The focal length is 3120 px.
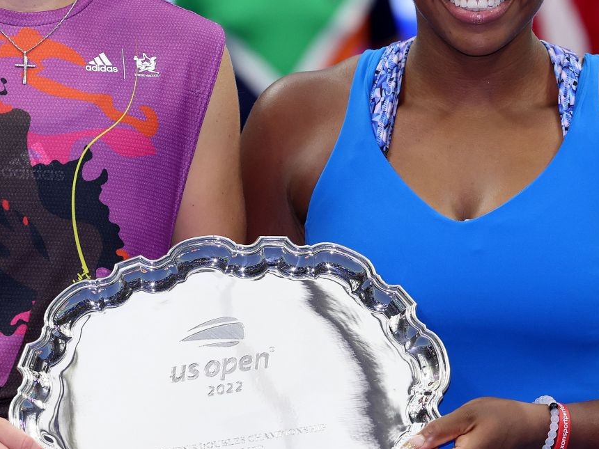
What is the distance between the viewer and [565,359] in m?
4.35

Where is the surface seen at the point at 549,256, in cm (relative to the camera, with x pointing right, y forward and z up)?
(34, 427, -4)

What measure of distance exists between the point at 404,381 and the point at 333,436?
0.12m

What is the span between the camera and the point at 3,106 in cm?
409

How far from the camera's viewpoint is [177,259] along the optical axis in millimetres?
4118

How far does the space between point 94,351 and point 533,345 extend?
0.64 metres

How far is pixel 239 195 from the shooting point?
14.6 feet

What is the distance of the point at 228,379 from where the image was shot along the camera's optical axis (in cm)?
415

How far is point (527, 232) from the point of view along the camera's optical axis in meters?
4.29

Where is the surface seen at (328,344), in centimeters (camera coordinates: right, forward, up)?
(4, 422, -16)

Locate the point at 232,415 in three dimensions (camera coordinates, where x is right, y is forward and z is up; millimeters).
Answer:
(-89, 4129, -252)

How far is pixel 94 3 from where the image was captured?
171 inches

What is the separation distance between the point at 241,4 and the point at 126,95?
8.39 metres

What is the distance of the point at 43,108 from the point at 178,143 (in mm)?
249

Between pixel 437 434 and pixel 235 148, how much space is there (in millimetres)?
651

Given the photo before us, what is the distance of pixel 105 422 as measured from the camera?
13.4 feet

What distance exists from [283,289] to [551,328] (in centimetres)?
38

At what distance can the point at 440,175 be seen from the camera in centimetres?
446
